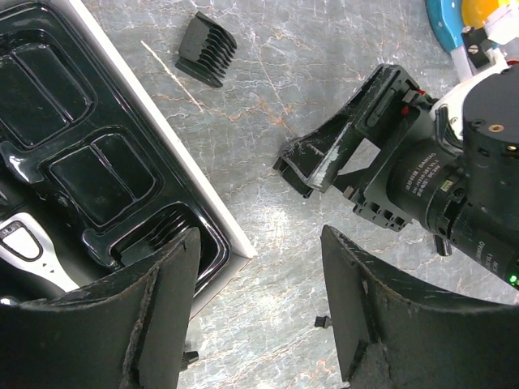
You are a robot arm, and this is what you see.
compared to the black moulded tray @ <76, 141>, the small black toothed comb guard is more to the right in this shot.
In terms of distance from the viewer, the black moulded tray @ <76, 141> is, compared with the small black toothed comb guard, closer.
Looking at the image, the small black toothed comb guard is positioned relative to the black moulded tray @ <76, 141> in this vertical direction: up.
